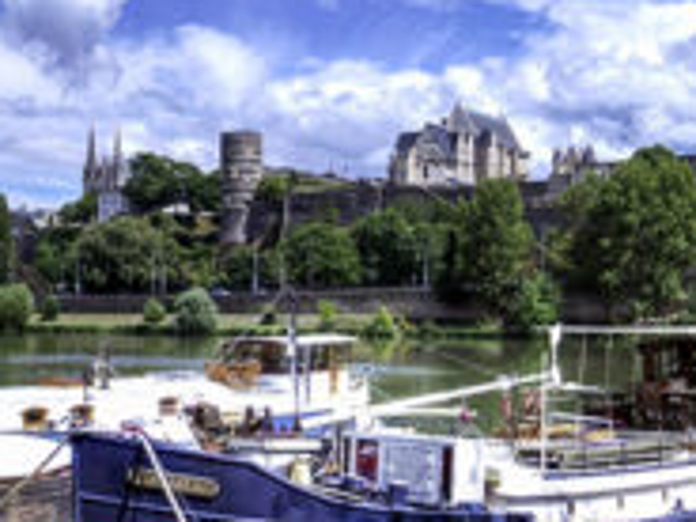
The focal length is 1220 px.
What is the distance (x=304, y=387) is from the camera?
27.2 m

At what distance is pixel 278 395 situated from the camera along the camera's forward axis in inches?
1053

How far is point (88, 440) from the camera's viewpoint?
11384 mm

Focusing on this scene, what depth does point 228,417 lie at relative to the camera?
80.7ft

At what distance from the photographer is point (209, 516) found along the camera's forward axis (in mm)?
11419

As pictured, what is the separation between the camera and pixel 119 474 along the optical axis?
11.4 m

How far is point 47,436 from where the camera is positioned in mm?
21894

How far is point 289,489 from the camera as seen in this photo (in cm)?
1158

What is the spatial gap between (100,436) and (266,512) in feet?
5.66

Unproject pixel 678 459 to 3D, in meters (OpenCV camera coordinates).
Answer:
(4.23, 2.59, 16.93)

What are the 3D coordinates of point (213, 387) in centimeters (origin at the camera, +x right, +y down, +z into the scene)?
(-309, 285, 2732)

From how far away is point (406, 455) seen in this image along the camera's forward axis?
13.8 m

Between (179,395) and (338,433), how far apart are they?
13.2m

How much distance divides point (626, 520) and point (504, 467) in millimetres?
1560

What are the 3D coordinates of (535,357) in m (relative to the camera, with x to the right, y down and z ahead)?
(10.25, 5.43, 71.78)

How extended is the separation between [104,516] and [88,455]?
59 cm
